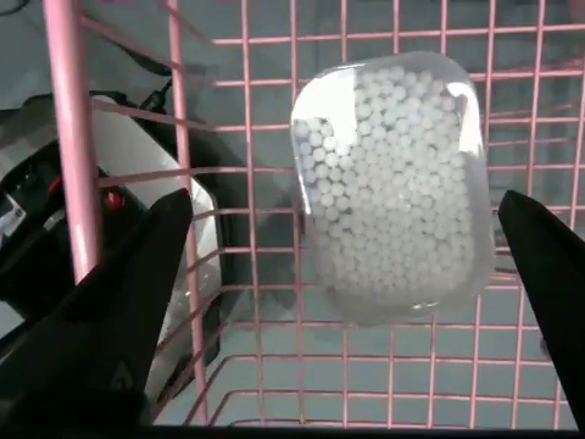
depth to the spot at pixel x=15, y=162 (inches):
26
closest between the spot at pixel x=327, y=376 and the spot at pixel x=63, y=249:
spot at pixel x=63, y=249
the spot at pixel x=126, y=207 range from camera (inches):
27
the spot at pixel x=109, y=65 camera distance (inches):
36
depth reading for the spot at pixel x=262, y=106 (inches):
34
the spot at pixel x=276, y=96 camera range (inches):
34
